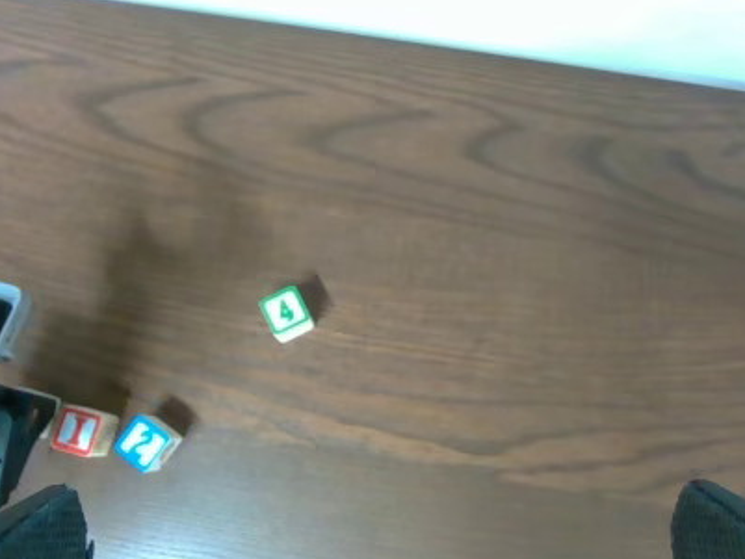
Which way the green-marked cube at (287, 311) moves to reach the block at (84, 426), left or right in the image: left.
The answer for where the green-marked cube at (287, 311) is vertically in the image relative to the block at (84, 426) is up.
